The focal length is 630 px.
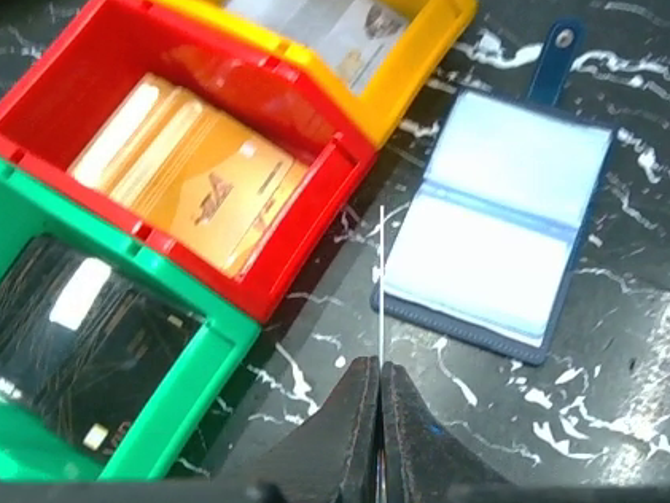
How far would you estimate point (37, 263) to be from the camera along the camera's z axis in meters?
0.39

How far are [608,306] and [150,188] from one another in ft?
0.91

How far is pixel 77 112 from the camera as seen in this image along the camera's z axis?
0.39 metres

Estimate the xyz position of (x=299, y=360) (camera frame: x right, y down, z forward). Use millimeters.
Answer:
(-20, 62, 356)

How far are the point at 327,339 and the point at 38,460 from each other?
0.510ft

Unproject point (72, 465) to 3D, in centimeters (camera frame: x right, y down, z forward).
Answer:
(-13.3, 10.9, 32.0)

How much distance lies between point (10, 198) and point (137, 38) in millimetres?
122

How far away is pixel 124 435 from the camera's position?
0.34 metres

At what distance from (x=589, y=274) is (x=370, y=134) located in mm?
149

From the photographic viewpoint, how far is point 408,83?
371 mm

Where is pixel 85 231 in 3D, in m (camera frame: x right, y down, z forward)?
(-0.123, -0.009, 0.320)

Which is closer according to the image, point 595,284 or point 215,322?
point 215,322

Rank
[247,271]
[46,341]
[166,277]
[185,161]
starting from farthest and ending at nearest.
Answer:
[185,161], [46,341], [247,271], [166,277]

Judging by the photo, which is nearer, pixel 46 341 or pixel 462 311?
pixel 462 311

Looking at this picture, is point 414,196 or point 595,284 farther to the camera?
point 414,196

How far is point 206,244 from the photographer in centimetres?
38.2

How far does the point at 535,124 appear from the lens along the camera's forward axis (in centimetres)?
37.4

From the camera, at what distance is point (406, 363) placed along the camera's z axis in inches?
13.60

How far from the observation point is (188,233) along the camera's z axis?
38.2 centimetres

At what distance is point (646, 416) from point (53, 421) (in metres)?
0.32

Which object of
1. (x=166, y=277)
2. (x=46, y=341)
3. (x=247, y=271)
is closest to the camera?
(x=166, y=277)

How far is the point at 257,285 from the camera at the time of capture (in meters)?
0.33

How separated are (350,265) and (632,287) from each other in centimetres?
16.3
